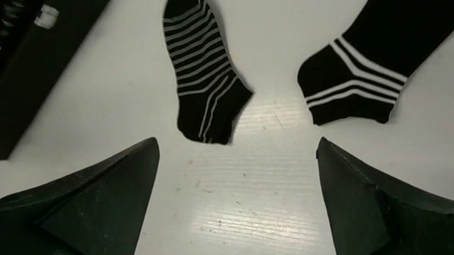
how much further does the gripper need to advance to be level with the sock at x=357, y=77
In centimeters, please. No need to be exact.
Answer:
around 13 centimeters
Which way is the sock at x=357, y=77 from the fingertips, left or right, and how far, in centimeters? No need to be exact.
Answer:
right: 11 centimeters
